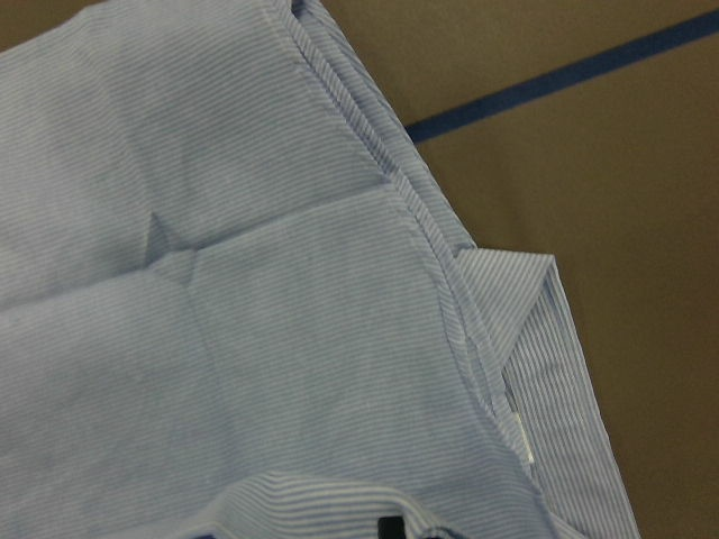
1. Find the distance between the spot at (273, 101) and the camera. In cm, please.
26 cm
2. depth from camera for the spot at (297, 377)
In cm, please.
25 cm
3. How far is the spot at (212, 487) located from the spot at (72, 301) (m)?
0.12 m
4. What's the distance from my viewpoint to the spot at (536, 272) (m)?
0.25 m
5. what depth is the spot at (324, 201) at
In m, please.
0.25 m
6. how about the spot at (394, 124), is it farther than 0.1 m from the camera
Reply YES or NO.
YES
